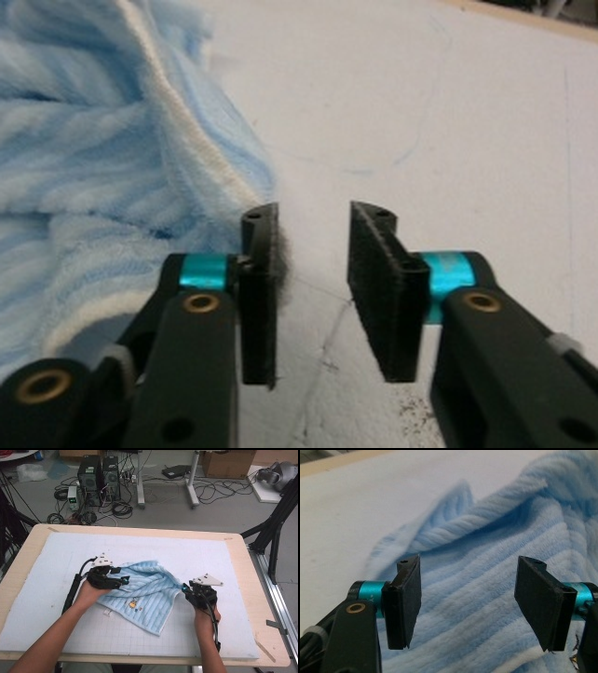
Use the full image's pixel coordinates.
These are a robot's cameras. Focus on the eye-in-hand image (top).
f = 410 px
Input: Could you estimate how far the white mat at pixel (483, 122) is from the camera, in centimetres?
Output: I'd say 21.6 centimetres.
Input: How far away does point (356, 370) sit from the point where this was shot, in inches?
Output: Maybe 5.0 inches.
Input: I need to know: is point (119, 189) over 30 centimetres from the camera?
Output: no
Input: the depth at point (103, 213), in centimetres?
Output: It's 13.0 centimetres away.
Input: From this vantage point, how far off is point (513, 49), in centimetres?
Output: Point (513, 49) sits about 26.7 centimetres away.
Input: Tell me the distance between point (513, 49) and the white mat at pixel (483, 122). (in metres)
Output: ~0.089 metres
